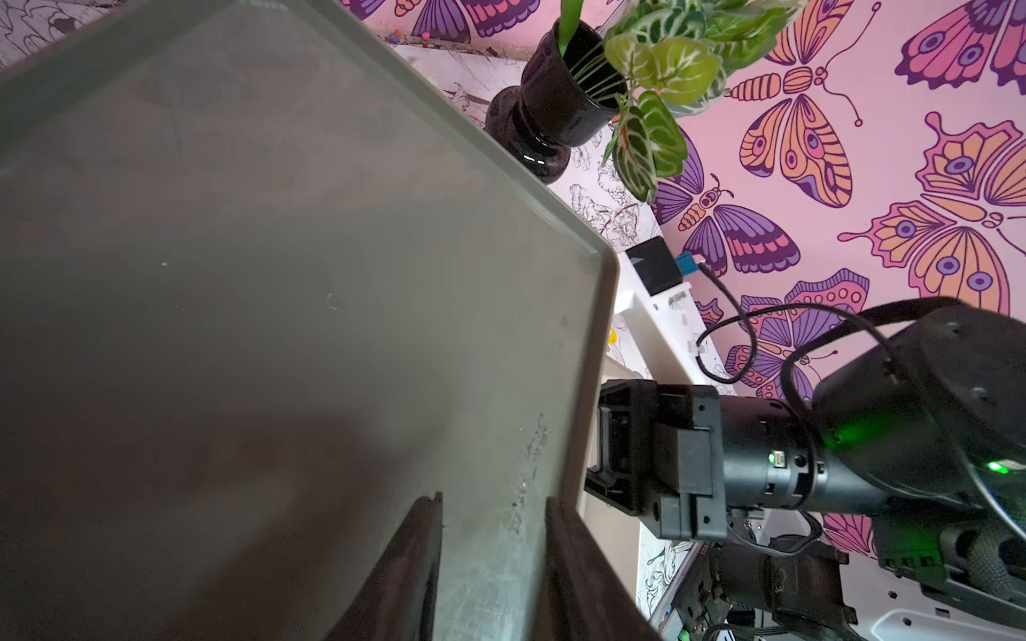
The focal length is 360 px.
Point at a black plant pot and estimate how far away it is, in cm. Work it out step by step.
Pixel: (543, 118)
Opposite edges: (525, 68), (596, 131)
Size in the image = sqrt((596 - 525)^2 + (131 - 68)^2) = 95 px
Actual size ≈ 8.4 cm
Distance = focal length * actual size / size in the image = 360 * 8.4 / 95 = 31.8 cm
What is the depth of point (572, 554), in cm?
7.7
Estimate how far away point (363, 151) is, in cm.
14.0
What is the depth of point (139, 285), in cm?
9.4
